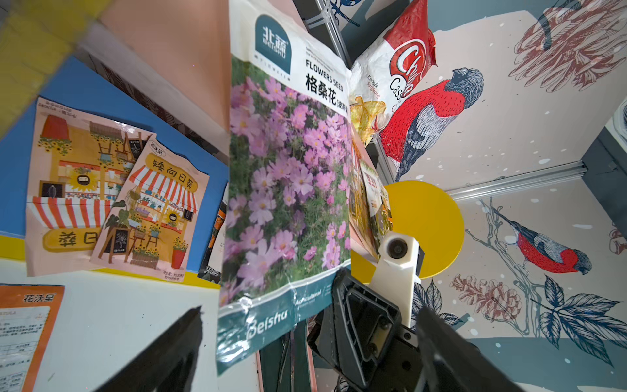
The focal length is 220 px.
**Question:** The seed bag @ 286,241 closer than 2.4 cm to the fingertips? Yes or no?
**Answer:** no

